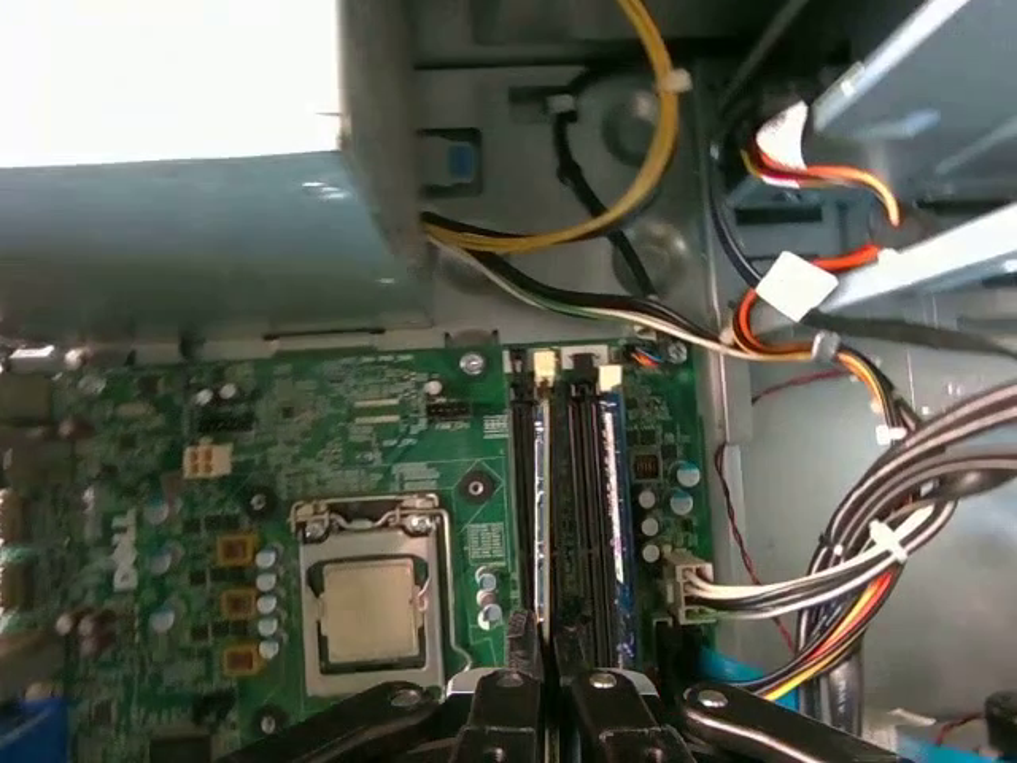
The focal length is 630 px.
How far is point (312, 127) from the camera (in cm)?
8.2
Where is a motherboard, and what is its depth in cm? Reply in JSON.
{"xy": [294, 531], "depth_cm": 21.3}
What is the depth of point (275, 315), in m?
0.192
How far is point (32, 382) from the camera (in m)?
0.214
